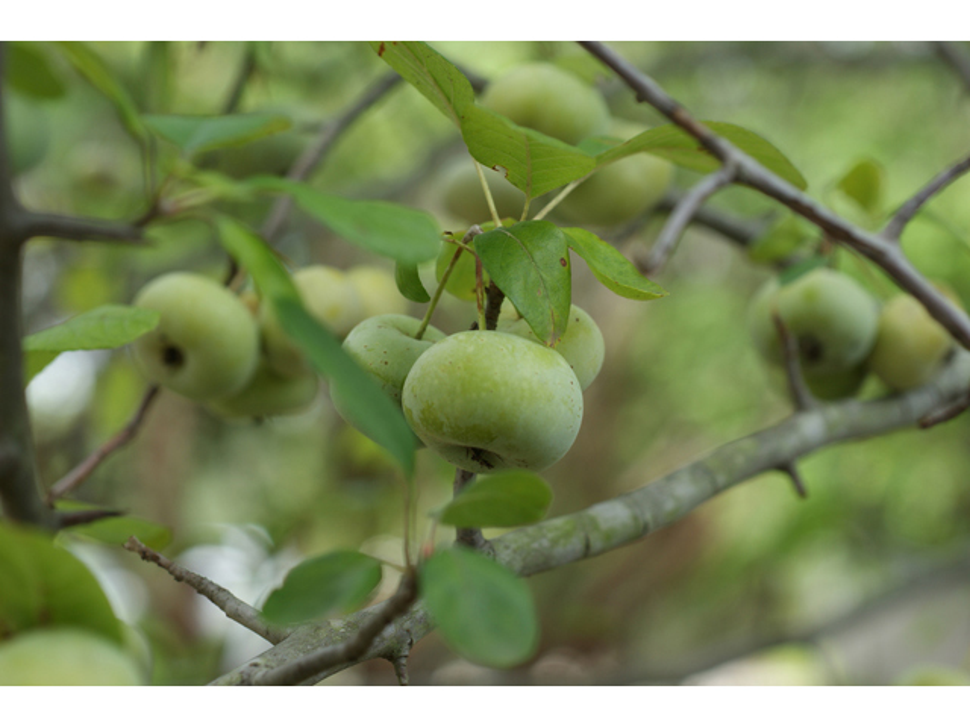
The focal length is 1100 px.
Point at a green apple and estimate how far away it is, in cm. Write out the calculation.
Position in the image: (493, 402)
Opposite edges: (405, 386), (581, 417)
Apparent size = √((581 - 405)² + (417 - 386)²) = 179 px
Physical size ≈ 4.6 cm
Distance from the camera = focal length · physical size / apparent size = 1100 · 4.6 / 179 = 28.3 cm
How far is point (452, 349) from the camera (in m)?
0.287
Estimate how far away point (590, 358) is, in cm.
32.5
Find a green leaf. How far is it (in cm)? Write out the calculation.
Position in the image: (322, 347)
Opposite edges: (222, 217), (413, 474)
Apparent size = √((413 - 222)² + (474 - 217)²) = 320 px
Physical size ≈ 6.6 cm
Distance from the camera = focal length · physical size / apparent size = 1100 · 6.6 / 320 = 22.7 cm
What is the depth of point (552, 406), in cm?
28.7
